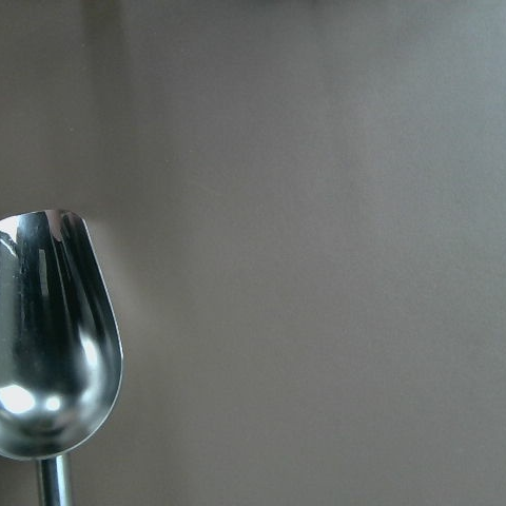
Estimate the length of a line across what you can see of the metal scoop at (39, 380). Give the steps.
Actual size ≈ 16.4 cm
Edge pixels: (39, 212), (39, 478)
Apparent size = 478 − 212 = 266 px
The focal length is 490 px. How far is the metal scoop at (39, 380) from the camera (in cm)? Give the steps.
Distance from the camera = focal length × actual size ÷ apparent size = 490 × 16.4 ÷ 266 = 30.2 cm
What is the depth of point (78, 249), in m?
0.306
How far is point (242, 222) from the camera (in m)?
0.319
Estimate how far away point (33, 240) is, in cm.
30.5
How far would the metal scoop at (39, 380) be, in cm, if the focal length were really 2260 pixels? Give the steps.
Distance from the camera = focal length × actual size ÷ apparent size = 2260 × 16.4 ÷ 266 = 139.3 cm
